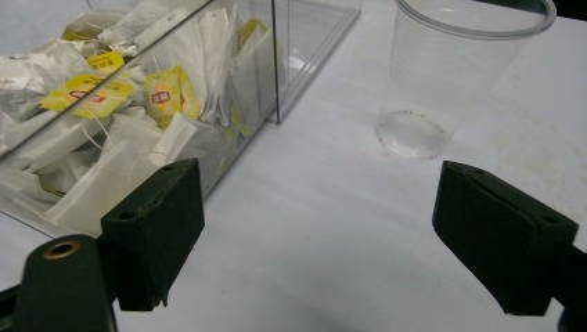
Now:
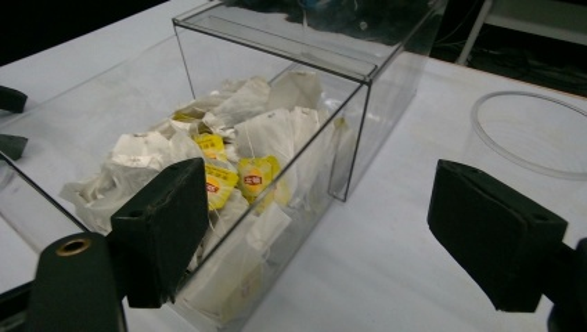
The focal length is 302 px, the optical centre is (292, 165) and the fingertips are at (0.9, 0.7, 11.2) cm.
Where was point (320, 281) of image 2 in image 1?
[250, 205]
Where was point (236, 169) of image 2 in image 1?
[142, 88]
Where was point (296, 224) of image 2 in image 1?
[215, 142]
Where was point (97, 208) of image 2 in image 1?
out of view
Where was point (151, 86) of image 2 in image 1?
[38, 8]
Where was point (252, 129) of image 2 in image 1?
[153, 38]
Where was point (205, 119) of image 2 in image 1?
[101, 35]
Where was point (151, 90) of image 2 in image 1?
[38, 11]
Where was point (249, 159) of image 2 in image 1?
[154, 74]
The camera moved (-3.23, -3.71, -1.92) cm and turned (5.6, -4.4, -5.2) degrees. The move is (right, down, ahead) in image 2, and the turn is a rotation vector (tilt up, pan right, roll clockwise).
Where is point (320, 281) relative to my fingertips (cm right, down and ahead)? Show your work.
Same point in image 1: (250, 205)
Lens distortion: small
With the camera's turn undone = (250, 205) rotated by (-5.6, 4.4, 5.2) degrees = (268, 232)
Disparity in x = 268 − 320 = -52 px
Pixels from centre = 268 − 292 = -24 px
Depth = (focal length × move right − pixels from centre × move ahead) ÷ disparity = (302 × (-3.23) − (-24) × (-1.92)) ÷ (-52) = (-975.46 − 46.08) ÷ (-52) = -1021.54 ÷ (-52) = 19.6 cm
Right of the camera = (x − centre x) × depth ÷ focal length = (320 − 292) × 19.6 ÷ 302 = 1.8 cm
Down from the camera = (y − centre y) × depth ÷ focal length = (281 − 165) × 19.6 ÷ 302 = 7.5 cm
Offset = (right, down, depth) − fingertips = (1.8, 7.5, 19.6) − (0.9, 0.7, 11.2) = (0.9, 6.8, 8.4) cm
Would closing now pinch that exact spot? no
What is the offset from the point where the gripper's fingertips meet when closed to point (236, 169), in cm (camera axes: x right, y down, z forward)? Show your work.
Same point in image 1: (142, 88)
Lens distortion: small
With the camera's turn undone = (142, 88) rotated by (-5.6, 4.4, 5.2) degrees = (178, 109)
Disparity in y = 109 − 169 = -60 px
Pixels from centre = 109 − 165 = -56 px
Depth = (focal length × move down − pixels from centre × move ahead) ÷ disparity = (302 × (-3.71) − (-56) × (-1.92)) ÷ (-60) = (-1120.42 − 107.52) ÷ (-60) = -1227.94 ÷ (-60) = 20.5 cm
Right of the camera = (x − centre x) × depth ÷ focal length = (236 − 292) × 20.5 ÷ 302 = -3.8 cm
Down from the camera = (y − centre y) × depth ÷ focal length = (169 − 165) × 20.5 ÷ 302 = 0.3 cm
Offset = (right, down, depth) − fingertips = (-3.8, 0.3, 20.5) − (0.9, 0.7, 11.2) = (-4.7, -0.4, 9.3) cm
Would closing now pinch that exact spot? no
